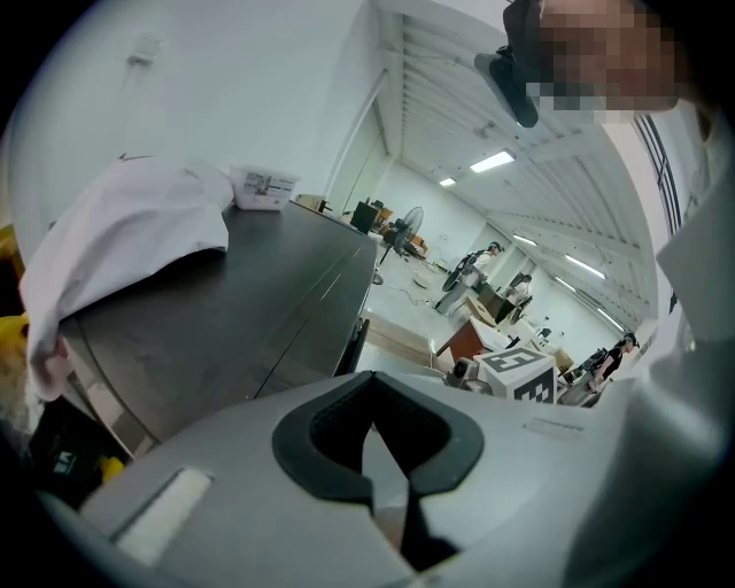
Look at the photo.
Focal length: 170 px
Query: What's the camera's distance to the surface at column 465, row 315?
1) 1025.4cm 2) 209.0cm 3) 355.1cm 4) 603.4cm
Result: 3
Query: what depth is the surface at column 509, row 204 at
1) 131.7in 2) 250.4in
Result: 1
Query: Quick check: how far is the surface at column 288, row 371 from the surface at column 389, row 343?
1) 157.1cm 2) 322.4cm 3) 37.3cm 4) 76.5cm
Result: 1
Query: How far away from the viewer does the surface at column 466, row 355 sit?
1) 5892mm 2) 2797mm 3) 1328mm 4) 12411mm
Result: 3
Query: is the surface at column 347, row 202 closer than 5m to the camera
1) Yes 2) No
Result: 1
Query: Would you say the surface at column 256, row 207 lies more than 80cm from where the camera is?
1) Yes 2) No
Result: 2
